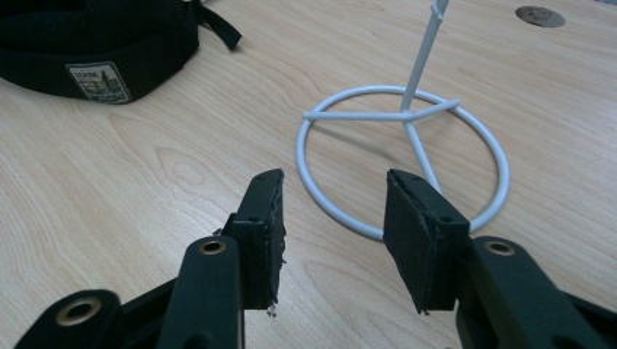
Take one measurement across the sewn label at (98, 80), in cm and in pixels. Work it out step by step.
Actual size ≈ 2.8 cm
Edge pixels: (97, 63), (100, 101)
Size in the image = sqrt((100 - 97)^2 + (101 - 63)^2) = 38 px
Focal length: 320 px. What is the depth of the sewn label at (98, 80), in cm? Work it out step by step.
Distance = focal length * actual size / size in the image = 320 * 2.8 / 38 = 23.6 cm
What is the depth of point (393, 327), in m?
0.143
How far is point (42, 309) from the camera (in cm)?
14.7
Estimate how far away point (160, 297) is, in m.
0.065
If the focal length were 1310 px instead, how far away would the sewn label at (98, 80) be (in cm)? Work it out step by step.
Distance = focal length * actual size / size in the image = 1310 * 2.8 / 38 = 96.5 cm
